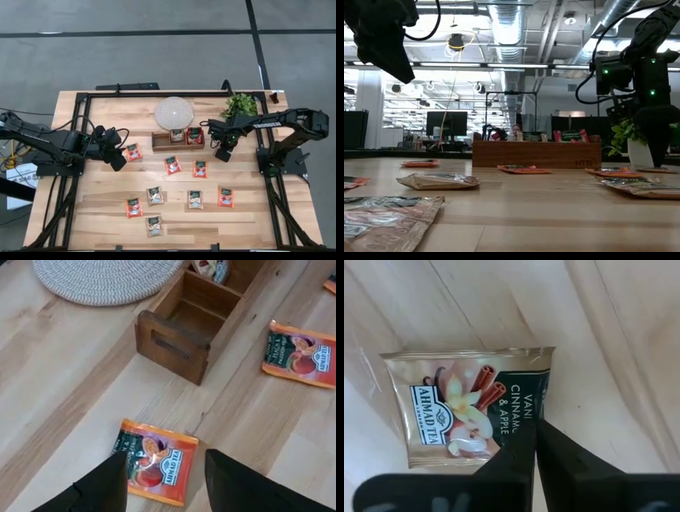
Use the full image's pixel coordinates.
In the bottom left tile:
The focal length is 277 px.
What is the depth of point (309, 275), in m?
0.327
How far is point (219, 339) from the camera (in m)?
0.254
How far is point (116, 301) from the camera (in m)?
0.315
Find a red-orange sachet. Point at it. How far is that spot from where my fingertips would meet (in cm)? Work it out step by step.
Where the fingertips would meet: pixel (168, 463), depth ≈ 11.0 cm
Red-orange sachet: pixel (156, 462), depth ≈ 25.2 cm
Forward = object depth - fingertip depth = 25.2 - 11.0 = 14.2 cm
Right of the fingertips ≈ 0.3 cm
Down from the fingertips ≈ 2.4 cm
Distance = sqrt(forward^2 + right^2 + down^2) = sqrt(14.2^2 + 0.3^2 + 2.4^2) = 14.4 cm
